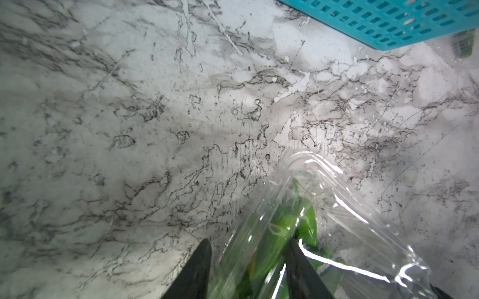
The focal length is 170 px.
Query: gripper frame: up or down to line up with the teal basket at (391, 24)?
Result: Up.
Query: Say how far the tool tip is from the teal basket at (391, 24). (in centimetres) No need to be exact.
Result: 20 cm.
